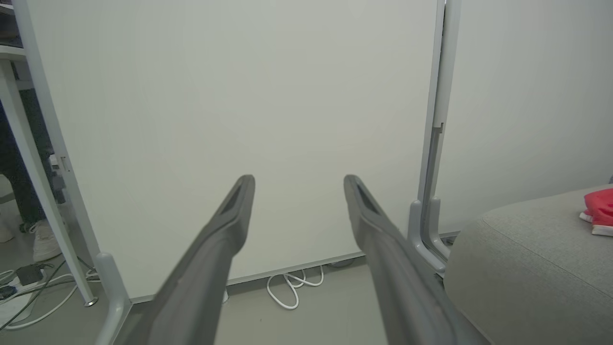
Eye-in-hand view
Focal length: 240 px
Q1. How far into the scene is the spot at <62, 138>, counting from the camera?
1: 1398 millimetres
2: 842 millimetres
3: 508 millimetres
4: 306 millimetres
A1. 3

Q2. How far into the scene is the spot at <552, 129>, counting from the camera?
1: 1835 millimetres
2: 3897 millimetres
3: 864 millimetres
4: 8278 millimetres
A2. 3

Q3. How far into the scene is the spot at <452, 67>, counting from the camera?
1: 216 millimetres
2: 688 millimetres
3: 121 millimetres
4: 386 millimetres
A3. 2

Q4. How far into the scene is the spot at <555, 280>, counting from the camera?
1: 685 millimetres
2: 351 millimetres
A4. 2

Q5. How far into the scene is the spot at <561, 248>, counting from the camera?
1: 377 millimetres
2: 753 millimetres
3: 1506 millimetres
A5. 1

